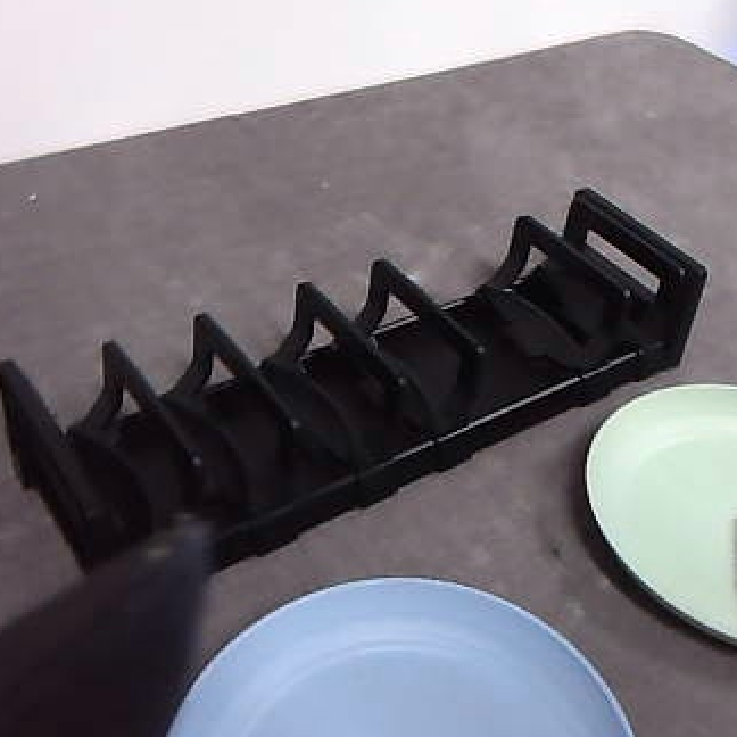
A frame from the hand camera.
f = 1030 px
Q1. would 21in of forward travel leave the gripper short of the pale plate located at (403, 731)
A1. no

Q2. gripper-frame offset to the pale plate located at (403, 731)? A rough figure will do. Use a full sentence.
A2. In the end effector's own frame, reaching the pale plate located at (403, 731) takes a move of 3cm to the left, 25cm down and 25cm forward.

